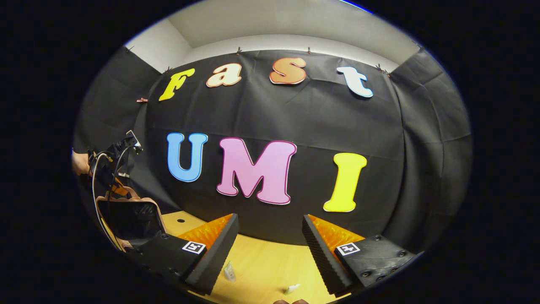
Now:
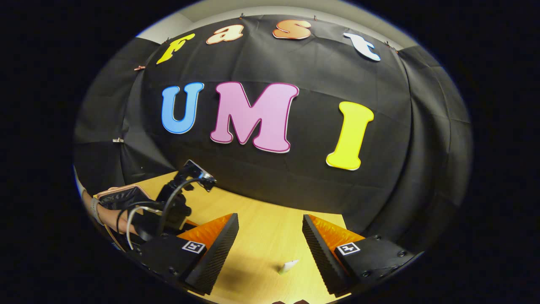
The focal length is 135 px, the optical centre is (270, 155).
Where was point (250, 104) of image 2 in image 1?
[253, 162]
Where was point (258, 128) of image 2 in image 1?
[261, 184]
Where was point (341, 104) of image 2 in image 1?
[335, 156]
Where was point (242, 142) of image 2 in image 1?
[246, 195]
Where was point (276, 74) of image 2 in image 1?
[275, 130]
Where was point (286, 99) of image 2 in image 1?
[285, 157]
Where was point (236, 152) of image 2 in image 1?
[241, 203]
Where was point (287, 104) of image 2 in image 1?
[287, 161]
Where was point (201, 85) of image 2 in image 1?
[205, 137]
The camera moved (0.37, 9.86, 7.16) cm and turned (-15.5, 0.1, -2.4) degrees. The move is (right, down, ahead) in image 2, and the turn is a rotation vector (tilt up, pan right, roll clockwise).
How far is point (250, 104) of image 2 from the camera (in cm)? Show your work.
Same point in image 1: (253, 162)
Lens distortion: too large to triangulate
Depth ≈ 50.9 cm
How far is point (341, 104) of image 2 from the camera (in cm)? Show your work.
Same point in image 1: (335, 156)
Lens distortion: too large to triangulate
Depth ≈ 44.9 cm
